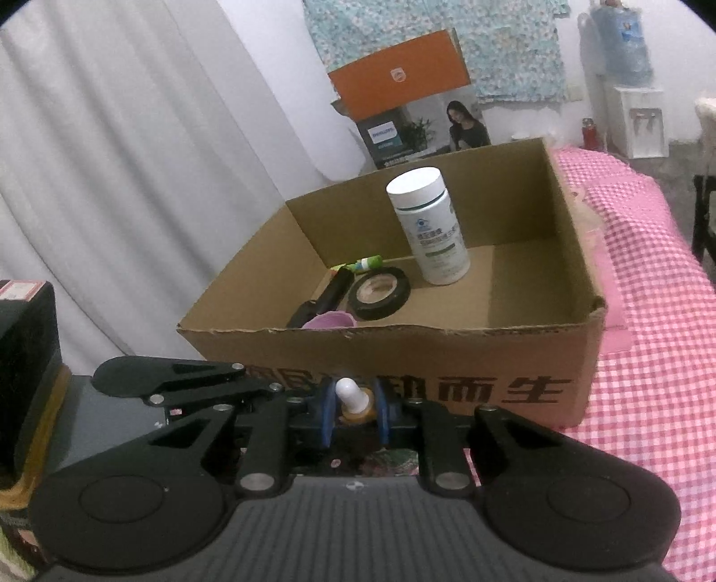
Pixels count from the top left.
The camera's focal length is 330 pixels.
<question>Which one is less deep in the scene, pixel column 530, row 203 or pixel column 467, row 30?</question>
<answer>Pixel column 530, row 203.</answer>
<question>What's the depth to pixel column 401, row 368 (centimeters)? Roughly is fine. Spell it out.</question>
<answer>Seventeen centimetres.</answer>
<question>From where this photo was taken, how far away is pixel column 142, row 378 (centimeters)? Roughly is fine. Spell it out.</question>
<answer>Fourteen centimetres.</answer>
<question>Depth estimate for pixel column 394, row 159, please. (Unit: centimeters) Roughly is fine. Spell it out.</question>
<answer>One hundred ten centimetres.</answer>
